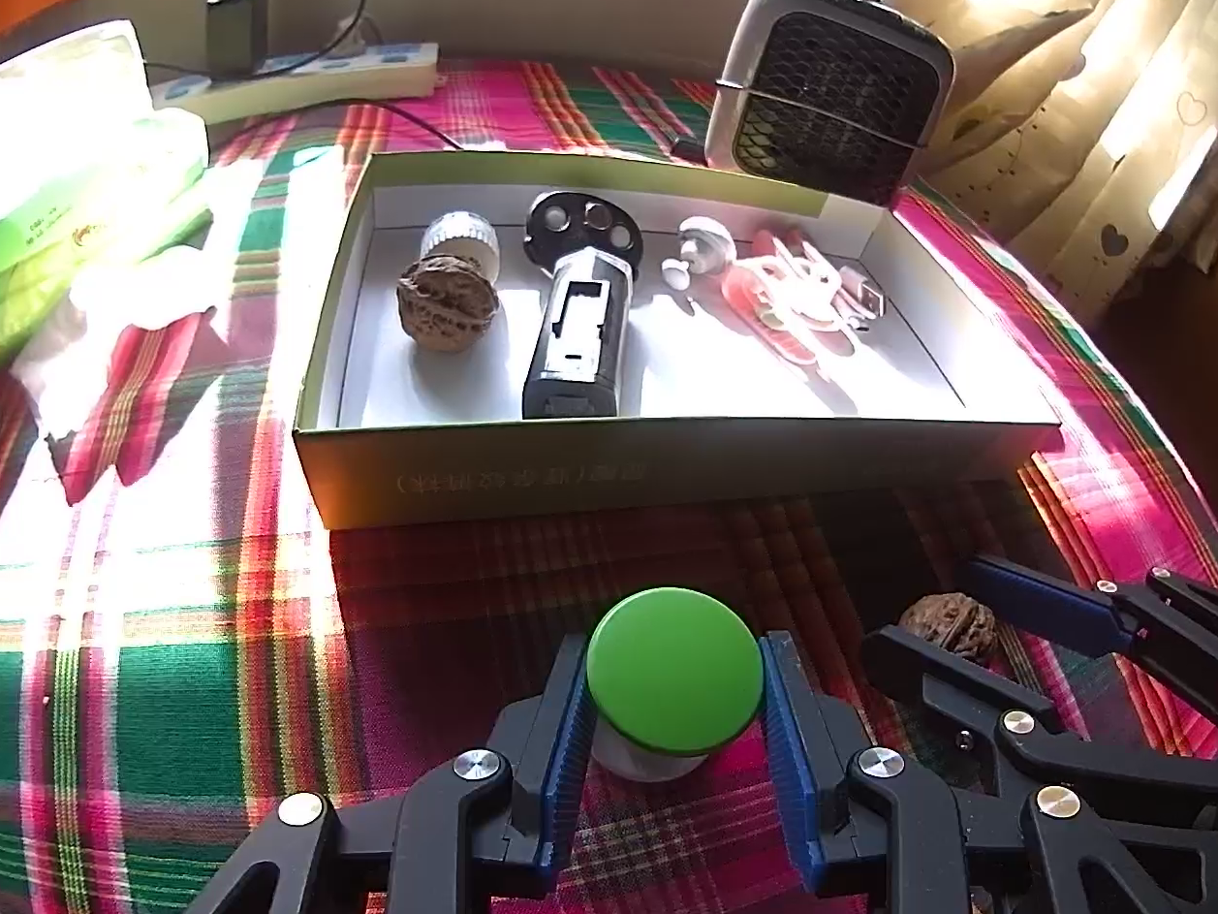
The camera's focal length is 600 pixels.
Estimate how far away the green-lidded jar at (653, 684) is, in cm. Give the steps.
Real size ≈ 3.1 cm
Edges: (589, 690), (764, 676)
Apparent size = sqrt((764 - 589)^2 + (690 - 676)^2) = 176 px
Distance = focal length * real size / apparent size = 600 * 3.1 / 176 = 10.6 cm
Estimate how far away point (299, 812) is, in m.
0.06
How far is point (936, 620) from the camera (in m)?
0.14
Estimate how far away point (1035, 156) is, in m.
0.58
